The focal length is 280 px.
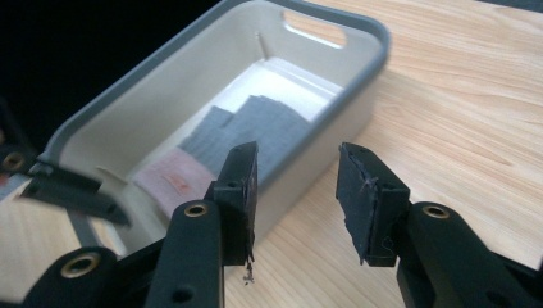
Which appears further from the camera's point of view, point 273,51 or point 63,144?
point 273,51

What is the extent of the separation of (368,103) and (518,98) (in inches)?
5.59

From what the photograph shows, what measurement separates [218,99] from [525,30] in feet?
1.119

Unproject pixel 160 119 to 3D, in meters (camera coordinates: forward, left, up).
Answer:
(0.313, 0.124, 0.038)

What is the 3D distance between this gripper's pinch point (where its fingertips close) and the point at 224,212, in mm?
44

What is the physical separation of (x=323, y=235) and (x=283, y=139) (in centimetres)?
9.2

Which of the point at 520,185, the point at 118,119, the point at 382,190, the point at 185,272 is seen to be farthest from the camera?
the point at 118,119

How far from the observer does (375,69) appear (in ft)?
0.655

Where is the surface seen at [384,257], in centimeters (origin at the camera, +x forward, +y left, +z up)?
(8.0, -3.3, -3.0)

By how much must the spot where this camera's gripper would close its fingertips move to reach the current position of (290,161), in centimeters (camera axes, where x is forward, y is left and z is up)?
(6.9, -0.4, 0.2)

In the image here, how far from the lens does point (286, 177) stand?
0.655 ft

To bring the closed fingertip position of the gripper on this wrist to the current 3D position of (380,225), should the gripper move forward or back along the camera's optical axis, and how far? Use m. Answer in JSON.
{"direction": "back", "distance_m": 0.036}

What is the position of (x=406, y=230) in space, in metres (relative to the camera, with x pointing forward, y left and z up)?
(0.072, -0.035, -0.020)

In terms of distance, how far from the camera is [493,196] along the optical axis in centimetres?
21.4

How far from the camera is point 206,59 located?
0.317 meters

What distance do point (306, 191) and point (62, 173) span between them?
19.2 cm

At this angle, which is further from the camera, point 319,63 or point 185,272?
point 319,63

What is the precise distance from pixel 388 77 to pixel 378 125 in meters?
0.065

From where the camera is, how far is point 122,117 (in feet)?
0.929

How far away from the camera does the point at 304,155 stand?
20.1 centimetres

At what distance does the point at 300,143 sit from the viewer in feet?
0.589

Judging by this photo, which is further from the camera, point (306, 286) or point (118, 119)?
point (118, 119)

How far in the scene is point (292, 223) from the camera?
242mm

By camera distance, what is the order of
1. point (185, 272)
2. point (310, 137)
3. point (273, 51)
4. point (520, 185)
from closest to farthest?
point (185, 272) < point (310, 137) < point (520, 185) < point (273, 51)

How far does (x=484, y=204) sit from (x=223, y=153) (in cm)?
22.1

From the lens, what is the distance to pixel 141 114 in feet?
0.971

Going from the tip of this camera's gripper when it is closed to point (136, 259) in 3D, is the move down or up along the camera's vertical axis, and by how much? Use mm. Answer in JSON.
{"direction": "down", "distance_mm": 17}
